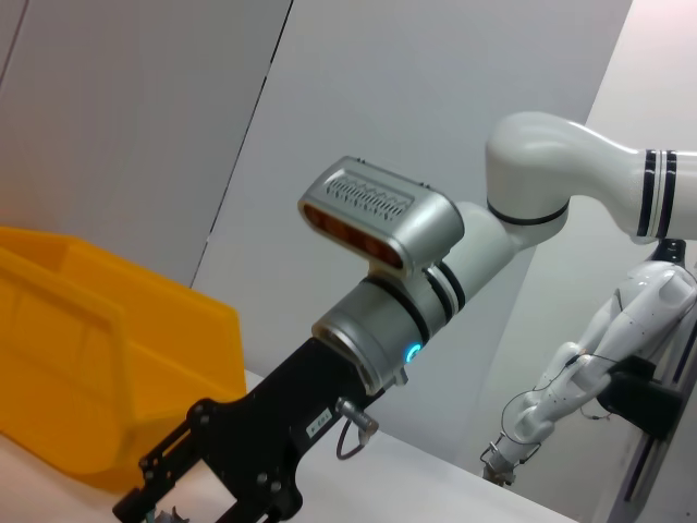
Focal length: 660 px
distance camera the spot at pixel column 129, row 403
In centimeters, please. 40 centimeters.
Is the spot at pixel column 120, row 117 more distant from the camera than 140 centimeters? No.
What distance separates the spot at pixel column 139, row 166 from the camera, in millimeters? 674 millimeters.
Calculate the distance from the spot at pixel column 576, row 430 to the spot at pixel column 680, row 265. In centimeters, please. 78 centimeters.
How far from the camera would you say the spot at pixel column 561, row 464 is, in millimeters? 2351 millimeters.
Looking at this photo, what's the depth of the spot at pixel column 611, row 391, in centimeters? 184 centimeters.
